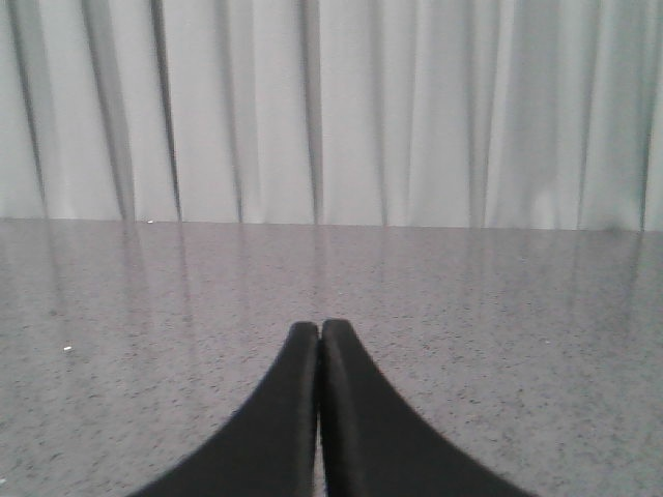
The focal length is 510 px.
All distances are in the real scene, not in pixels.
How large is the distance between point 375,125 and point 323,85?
0.336 ft

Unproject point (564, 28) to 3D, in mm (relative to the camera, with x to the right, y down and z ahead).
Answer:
(354, -284, 739)

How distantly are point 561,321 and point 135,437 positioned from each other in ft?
1.228

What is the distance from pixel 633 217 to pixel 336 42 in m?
0.524

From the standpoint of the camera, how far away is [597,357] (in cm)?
40.8

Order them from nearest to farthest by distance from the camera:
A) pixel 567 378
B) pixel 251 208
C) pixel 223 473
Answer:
1. pixel 223 473
2. pixel 567 378
3. pixel 251 208

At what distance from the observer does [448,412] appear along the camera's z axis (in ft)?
1.131

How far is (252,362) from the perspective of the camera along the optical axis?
41.2cm

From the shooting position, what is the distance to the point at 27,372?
0.416 metres

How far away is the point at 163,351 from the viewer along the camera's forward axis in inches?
17.14

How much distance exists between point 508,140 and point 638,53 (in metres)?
0.211

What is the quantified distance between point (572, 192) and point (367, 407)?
2.691 feet

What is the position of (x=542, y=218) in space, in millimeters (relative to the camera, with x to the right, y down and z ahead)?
(354, -12, 808)

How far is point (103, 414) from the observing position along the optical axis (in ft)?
1.170

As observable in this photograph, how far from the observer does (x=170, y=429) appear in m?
0.337

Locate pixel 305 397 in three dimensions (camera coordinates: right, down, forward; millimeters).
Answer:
(-2, 27, 81)

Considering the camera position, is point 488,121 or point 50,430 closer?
point 50,430

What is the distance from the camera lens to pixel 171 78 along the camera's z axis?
82.2 cm

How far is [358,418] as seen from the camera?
7.4 cm

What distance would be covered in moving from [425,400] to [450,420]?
0.085 feet

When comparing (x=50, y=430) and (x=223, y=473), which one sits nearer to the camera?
(x=223, y=473)

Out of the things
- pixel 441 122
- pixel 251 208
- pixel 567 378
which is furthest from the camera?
pixel 251 208
